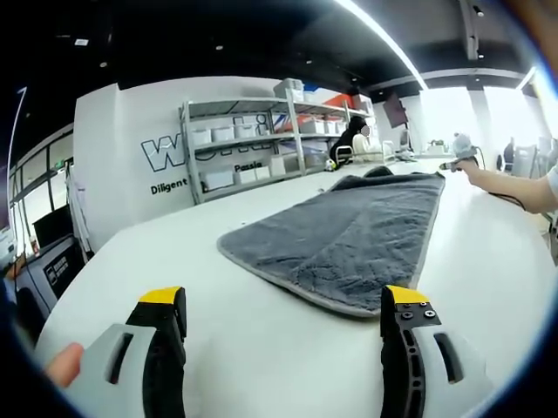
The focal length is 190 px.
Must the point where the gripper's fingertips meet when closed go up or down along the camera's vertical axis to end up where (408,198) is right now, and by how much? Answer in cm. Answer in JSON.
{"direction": "up", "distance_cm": 7.0}

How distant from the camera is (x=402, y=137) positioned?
1.902m

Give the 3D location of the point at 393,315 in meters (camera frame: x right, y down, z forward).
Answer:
(0.056, 0.054, 0.068)

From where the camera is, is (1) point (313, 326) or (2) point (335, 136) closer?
(1) point (313, 326)

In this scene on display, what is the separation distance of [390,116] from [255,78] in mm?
2369

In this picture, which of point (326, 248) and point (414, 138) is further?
point (414, 138)

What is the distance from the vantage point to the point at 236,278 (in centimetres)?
20.6

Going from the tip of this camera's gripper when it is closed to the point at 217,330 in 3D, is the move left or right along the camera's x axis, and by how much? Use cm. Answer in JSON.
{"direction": "left", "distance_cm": 5.3}

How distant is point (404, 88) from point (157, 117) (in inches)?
265.68

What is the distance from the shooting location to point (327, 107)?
10.153 feet

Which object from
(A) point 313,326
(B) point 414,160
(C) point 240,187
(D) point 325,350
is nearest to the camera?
(D) point 325,350

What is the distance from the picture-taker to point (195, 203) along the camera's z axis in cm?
238.9

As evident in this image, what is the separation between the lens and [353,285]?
0.455 ft

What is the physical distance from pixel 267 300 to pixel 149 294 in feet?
0.355

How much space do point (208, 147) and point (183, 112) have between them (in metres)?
0.706

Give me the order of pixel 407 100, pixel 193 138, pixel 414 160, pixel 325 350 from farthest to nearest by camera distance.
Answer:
pixel 407 100 > pixel 193 138 > pixel 414 160 > pixel 325 350

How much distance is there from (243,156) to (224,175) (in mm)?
626

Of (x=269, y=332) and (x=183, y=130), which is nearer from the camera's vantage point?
(x=269, y=332)

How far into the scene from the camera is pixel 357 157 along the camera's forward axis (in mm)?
1327

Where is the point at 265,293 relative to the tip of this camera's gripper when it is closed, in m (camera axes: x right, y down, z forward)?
(-0.014, 0.036, 0.047)

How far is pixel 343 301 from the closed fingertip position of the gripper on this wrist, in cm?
5.5

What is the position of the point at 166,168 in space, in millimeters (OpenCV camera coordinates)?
(-1585, -542, 2129)

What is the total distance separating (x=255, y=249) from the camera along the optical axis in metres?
0.262

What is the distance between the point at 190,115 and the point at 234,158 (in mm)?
978

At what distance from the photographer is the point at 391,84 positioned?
3917 mm

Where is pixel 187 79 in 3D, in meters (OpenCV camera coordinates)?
(-1.456, -1.992, 2.066)

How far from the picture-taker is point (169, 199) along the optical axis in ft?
7.236
